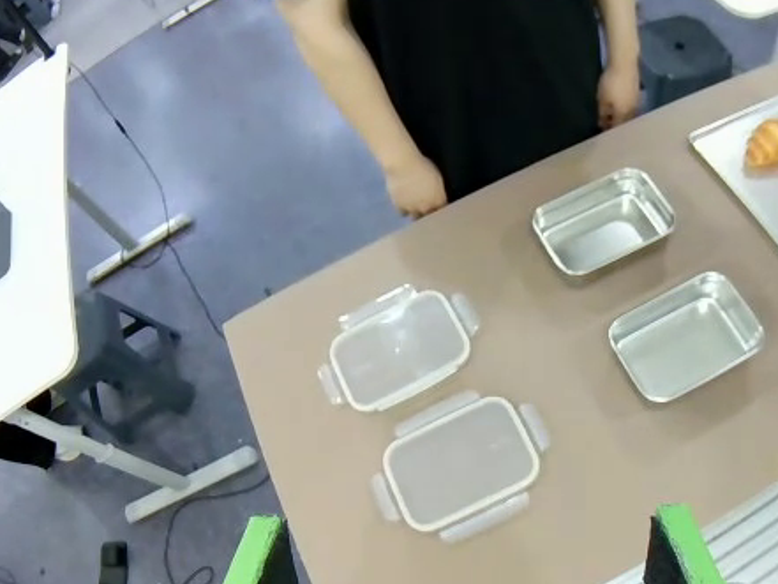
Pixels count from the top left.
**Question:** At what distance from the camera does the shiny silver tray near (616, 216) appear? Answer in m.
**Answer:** 0.931 metres.

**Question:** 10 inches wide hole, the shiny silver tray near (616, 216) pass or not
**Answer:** Yes.

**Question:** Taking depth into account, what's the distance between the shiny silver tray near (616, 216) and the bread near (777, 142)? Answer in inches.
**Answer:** 11.6 inches.

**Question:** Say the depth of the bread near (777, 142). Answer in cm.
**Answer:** 89.2 centimetres.

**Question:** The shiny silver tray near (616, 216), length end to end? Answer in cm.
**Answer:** 18.8 centimetres.

